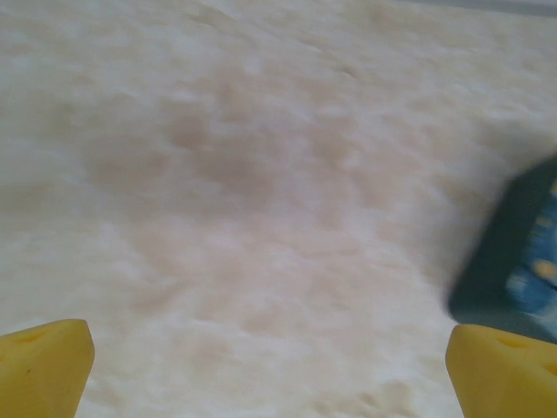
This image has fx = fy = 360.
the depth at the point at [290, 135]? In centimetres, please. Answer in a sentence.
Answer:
The z-distance from the camera to the point at [290, 135] is 34.0 cm.
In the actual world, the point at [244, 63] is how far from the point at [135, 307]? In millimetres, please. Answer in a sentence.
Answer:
The direct distance between the point at [244, 63] and the point at [135, 307] works out to 254 mm.
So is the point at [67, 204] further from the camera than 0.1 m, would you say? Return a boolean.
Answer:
True
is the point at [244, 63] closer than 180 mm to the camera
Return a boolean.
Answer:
False
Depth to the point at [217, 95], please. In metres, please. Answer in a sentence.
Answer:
The camera is separated from the point at [217, 95] by 0.344 m.
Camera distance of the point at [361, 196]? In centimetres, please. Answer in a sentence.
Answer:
Along the camera's viewing axis, the point at [361, 196] is 32.8 cm out.
